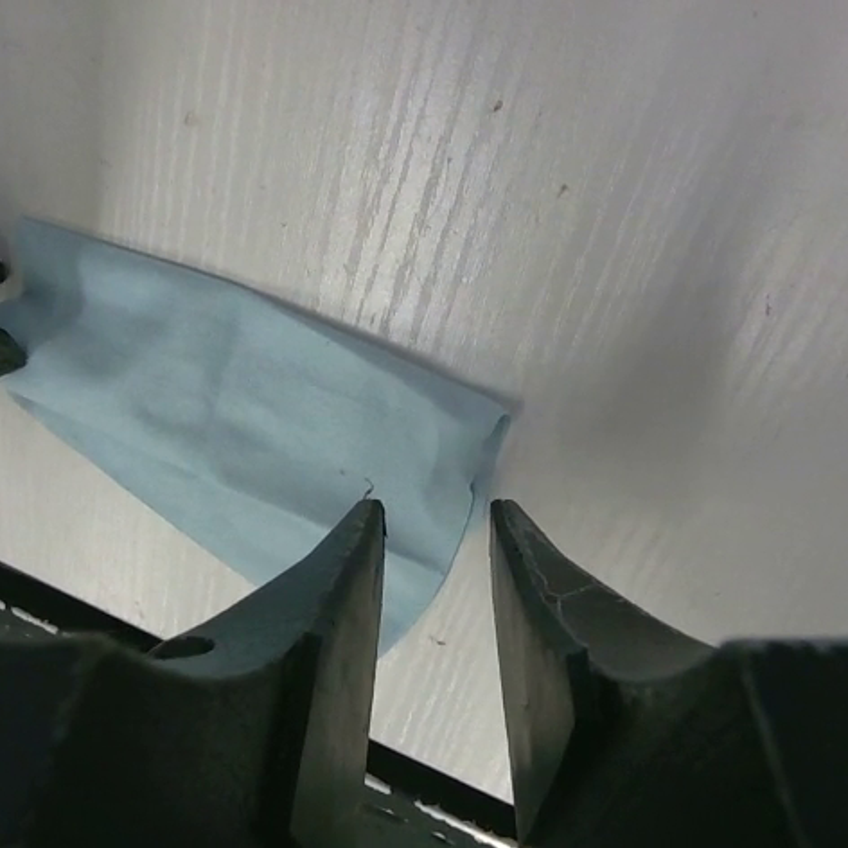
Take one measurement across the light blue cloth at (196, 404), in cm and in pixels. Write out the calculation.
Real size ≈ 13.8 cm
Opposite edges: (1, 307), (461, 537)
Size in the image = √((461 - 1)² + (537 - 307)²) = 514 px
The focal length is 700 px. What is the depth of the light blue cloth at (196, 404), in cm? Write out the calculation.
Depth = focal length · real size / size in the image = 700 · 13.8 / 514 = 18.8 cm
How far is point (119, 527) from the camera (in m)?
0.206
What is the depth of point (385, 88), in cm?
14.2
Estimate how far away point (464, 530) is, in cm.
17.3
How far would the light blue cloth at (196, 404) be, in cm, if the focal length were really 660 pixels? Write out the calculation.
Depth = focal length · real size / size in the image = 660 · 13.8 / 514 = 17.7 cm
